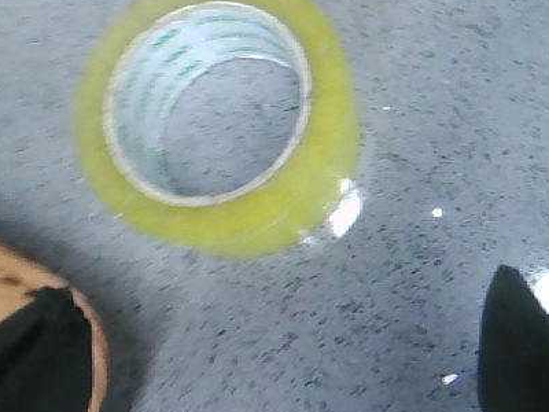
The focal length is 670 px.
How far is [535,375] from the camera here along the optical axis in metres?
0.09

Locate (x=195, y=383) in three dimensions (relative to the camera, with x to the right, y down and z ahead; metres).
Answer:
(-0.033, 0.074, 0.285)

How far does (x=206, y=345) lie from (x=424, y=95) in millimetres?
142

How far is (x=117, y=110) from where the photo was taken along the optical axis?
27.3cm

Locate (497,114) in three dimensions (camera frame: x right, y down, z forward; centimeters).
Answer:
(9.3, -3.8, 27.8)

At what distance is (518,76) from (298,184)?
110 mm

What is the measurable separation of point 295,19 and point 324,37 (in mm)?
14

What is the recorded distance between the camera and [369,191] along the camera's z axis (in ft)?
0.93

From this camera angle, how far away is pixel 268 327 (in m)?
0.28

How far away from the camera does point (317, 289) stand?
28.1cm

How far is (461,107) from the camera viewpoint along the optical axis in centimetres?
28.2

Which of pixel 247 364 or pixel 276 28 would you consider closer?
pixel 276 28

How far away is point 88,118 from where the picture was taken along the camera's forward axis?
270 mm

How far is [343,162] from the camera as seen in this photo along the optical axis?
0.27 m

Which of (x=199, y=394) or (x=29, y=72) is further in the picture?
(x=29, y=72)

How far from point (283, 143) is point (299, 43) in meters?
0.06

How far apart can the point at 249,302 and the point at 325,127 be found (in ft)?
0.28

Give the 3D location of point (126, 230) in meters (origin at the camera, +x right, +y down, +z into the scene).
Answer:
(-0.067, 0.011, 0.309)

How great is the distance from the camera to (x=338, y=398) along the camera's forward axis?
270 mm

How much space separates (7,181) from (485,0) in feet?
0.77

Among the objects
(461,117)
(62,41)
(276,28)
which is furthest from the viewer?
(62,41)

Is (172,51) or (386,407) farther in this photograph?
(172,51)

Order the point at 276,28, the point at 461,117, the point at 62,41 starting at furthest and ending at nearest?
the point at 62,41 → the point at 461,117 → the point at 276,28
